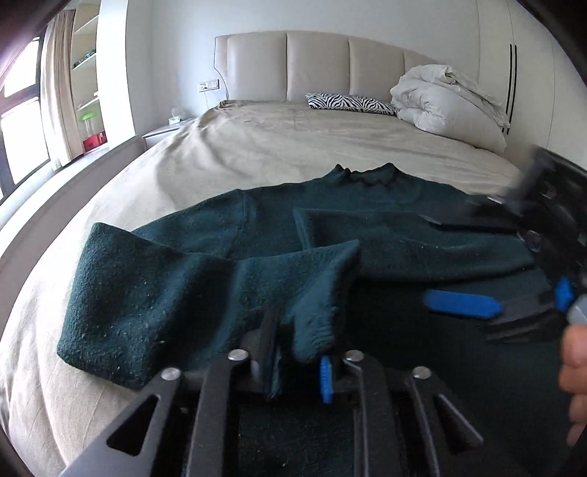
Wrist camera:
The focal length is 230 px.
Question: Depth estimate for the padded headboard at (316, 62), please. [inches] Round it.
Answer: Roughly 48 inches

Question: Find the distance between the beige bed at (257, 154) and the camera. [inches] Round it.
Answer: Roughly 15 inches

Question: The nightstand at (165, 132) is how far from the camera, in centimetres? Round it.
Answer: Roughly 132 centimetres

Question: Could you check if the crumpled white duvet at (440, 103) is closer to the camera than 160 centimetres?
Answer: Yes

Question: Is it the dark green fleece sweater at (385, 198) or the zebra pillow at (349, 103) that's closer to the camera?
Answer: The dark green fleece sweater

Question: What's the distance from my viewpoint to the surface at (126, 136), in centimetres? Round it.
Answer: Roughly 144 centimetres

